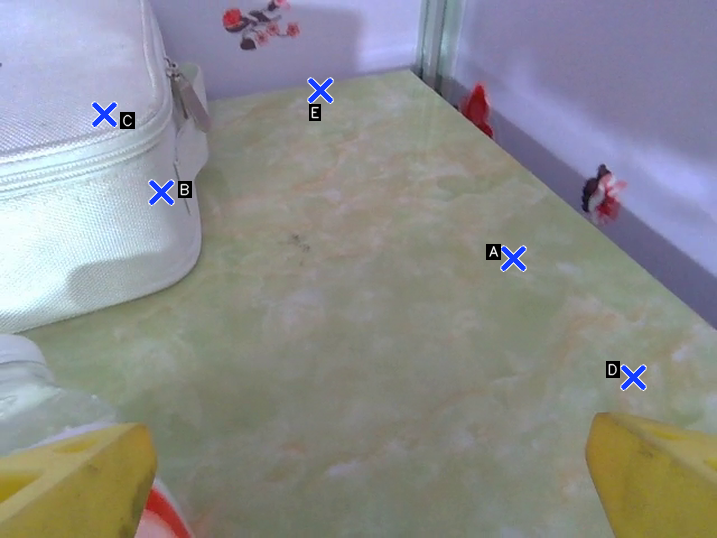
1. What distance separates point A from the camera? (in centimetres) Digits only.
27
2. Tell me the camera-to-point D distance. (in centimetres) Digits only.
21
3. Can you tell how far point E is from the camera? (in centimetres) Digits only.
43
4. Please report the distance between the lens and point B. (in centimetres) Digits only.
21
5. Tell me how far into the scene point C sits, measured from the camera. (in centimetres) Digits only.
19
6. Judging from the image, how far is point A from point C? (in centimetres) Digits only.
23
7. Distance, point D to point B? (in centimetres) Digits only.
25
